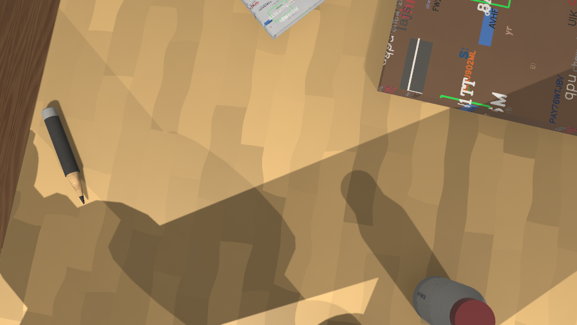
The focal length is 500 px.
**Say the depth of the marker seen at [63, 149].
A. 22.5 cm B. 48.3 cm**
B.

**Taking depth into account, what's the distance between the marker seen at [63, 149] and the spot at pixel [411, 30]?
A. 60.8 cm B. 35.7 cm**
B.

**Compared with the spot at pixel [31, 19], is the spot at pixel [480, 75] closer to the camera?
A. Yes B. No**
A.

